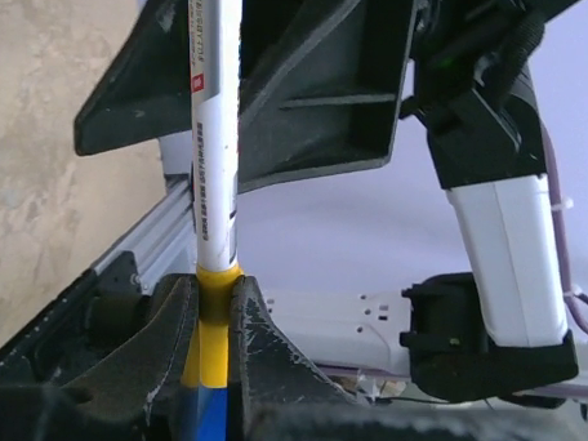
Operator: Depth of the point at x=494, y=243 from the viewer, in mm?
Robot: ~370 millimeters
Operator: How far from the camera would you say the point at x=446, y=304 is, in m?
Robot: ~0.482 meters
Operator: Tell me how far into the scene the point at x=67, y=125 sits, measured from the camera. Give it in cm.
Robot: ~55.3 centimeters
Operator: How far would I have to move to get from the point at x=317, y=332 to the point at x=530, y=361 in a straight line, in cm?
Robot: ~17.2 centimeters
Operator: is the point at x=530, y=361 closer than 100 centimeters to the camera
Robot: yes
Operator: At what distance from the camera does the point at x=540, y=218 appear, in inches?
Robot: ~13.8 inches
